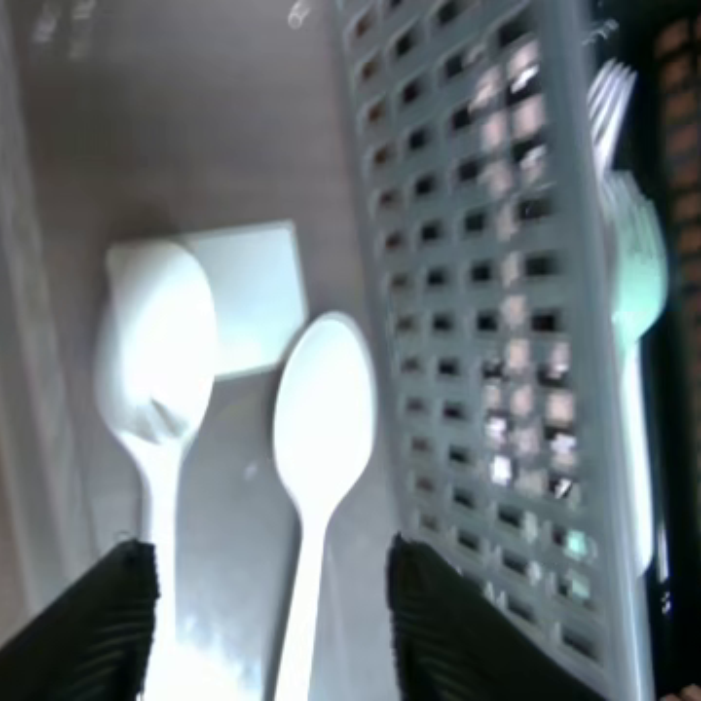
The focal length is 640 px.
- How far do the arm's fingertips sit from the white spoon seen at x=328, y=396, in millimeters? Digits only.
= 112
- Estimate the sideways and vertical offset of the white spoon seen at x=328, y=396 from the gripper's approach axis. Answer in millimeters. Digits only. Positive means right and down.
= (21, 30)
